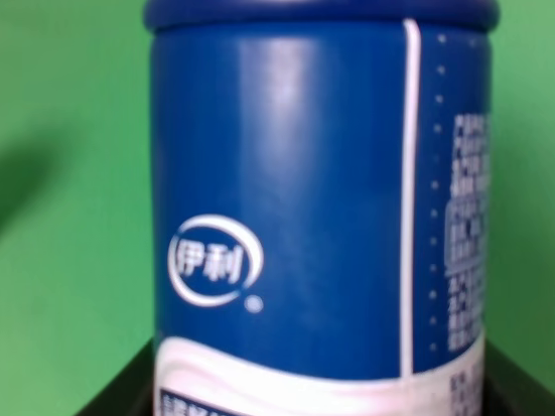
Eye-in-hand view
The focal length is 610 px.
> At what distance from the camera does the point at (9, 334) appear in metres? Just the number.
0.296
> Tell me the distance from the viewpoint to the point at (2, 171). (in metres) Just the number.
0.325
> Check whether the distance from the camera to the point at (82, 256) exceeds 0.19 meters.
yes
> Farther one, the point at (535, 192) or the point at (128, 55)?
point at (128, 55)
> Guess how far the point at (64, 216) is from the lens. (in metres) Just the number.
0.315
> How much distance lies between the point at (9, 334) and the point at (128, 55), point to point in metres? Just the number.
0.162
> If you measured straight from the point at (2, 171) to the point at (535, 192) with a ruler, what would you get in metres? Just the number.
0.268
